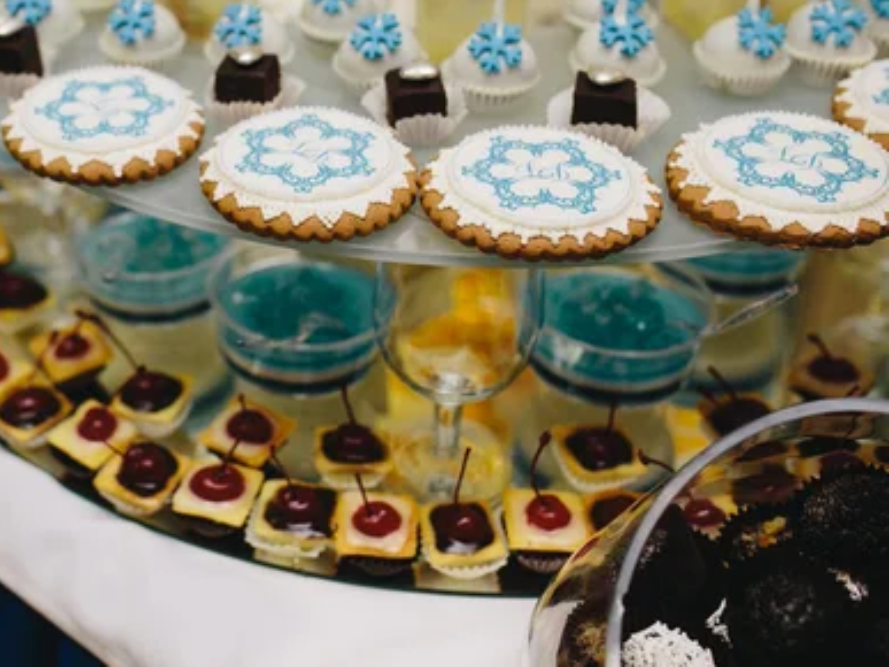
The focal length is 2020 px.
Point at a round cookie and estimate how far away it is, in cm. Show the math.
Pixel: (540, 194)
Edge pixels: (421, 185), (662, 205)
Apparent span = sqrt((662 - 421)**2 + (205 - 185)**2) = 242 px
Physical span ~ 8.9 cm
Distance = focal length * physical span / apparent span = 2020 * 8.9 / 242 = 74.3 cm
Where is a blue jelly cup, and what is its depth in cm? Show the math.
Pixel: (614, 330)
Edge pixels: (520, 332), (710, 325)
Apparent span = sqrt((710 - 520)**2 + (332 - 325)**2) = 190 px
Physical span ~ 8.0 cm
Distance = focal length * physical span / apparent span = 2020 * 8.0 / 190 = 85.1 cm
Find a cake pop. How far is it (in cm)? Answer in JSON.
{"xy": [501, 42], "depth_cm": 80.3}
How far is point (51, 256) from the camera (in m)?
0.960
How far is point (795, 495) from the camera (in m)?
0.660
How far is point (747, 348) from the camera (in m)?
0.863
